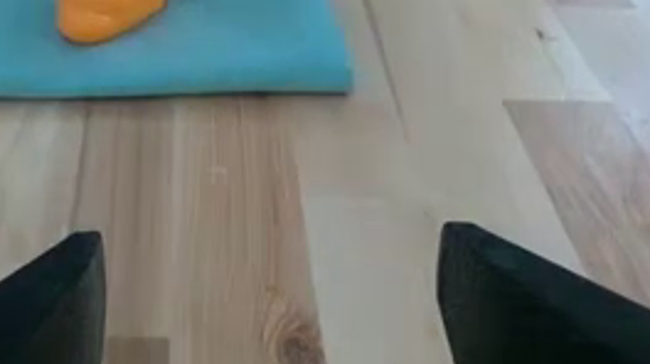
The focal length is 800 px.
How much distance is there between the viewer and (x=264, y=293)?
24.8 cm

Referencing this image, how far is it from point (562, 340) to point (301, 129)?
230 millimetres

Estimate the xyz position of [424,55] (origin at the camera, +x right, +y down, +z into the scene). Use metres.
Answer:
(0.042, -0.056, 0.356)

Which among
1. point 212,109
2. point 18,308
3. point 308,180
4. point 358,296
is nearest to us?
point 18,308

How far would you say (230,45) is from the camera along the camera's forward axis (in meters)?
0.323

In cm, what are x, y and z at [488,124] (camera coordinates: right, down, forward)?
(6.2, -2.3, 32.6)

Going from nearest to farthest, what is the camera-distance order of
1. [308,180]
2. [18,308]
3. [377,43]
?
[18,308], [308,180], [377,43]

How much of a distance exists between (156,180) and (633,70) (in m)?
0.219

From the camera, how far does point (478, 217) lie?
0.937 feet

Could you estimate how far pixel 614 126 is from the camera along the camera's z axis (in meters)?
0.335

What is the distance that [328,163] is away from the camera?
0.295 m

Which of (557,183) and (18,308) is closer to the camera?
(18,308)

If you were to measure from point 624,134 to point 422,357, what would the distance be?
14.6cm

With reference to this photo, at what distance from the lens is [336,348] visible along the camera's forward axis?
0.238 m

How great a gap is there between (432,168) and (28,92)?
0.155 m

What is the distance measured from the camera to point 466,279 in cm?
10.2

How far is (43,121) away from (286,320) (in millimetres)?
123

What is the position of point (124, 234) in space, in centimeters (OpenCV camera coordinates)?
(-6.6, 1.7, 25.6)

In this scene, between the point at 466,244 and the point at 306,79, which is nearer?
the point at 466,244

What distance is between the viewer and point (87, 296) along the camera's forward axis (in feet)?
0.297

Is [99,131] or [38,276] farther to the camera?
[99,131]

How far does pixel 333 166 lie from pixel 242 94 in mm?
51

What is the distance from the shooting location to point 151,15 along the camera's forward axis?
1.085 ft
